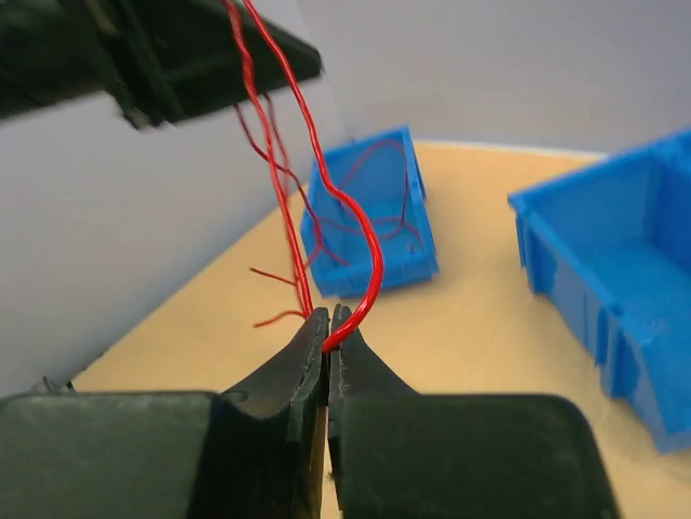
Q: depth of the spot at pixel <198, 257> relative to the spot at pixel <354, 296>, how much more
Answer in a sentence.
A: The gap is 231 millimetres.
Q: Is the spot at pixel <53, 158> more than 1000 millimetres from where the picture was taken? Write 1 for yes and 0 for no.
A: 0
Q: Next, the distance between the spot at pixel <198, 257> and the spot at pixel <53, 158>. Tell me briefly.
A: Close to 275 millimetres.
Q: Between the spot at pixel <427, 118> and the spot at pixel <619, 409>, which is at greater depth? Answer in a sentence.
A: That would be the spot at pixel <427, 118>.
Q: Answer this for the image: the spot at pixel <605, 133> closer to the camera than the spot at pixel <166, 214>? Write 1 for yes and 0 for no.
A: 1
